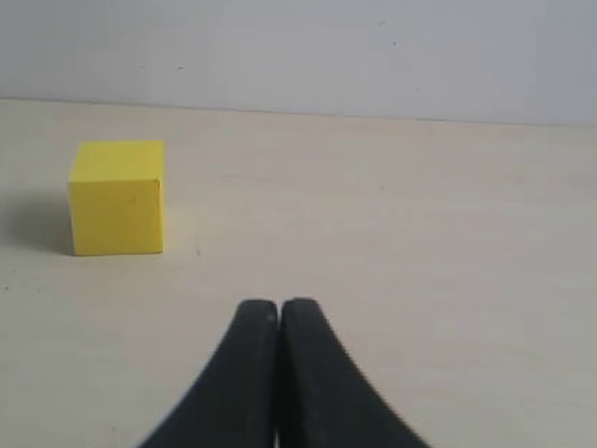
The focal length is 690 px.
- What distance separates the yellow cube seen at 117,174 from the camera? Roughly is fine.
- 44 cm, roughly.
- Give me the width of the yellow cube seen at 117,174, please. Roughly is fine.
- The yellow cube seen at 117,174: about 6 cm.
